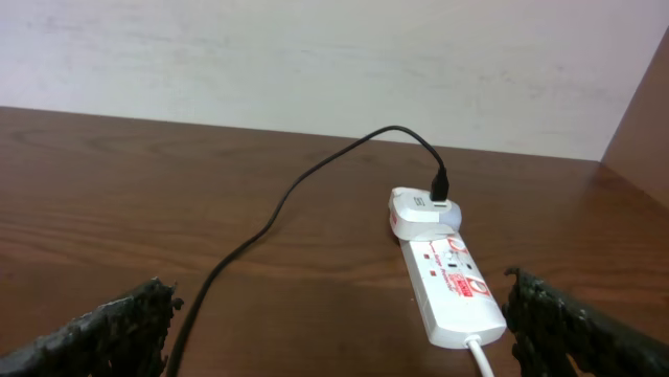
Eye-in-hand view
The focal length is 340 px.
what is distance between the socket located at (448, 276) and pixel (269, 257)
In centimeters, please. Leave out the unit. 17.1
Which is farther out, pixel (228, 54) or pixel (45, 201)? pixel (228, 54)
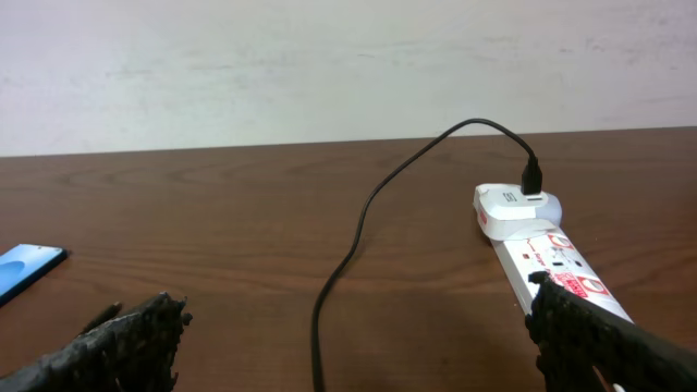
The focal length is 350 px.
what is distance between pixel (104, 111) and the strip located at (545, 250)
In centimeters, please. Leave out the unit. 70.6
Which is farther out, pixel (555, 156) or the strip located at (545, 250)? pixel (555, 156)
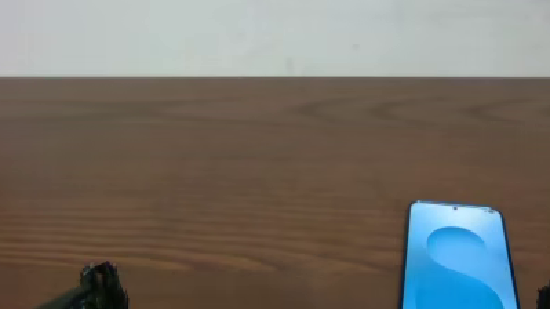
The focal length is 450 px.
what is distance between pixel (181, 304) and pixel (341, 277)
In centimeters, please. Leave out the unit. 10.9
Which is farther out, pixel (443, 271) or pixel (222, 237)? pixel (222, 237)
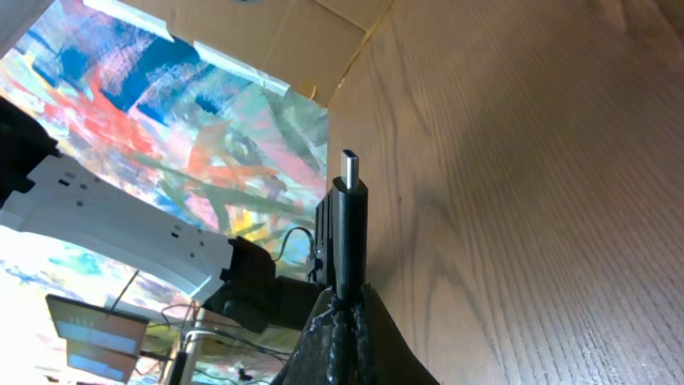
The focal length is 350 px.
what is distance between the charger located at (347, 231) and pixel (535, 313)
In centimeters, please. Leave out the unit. 20.1
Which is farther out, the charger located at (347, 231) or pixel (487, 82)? pixel (487, 82)
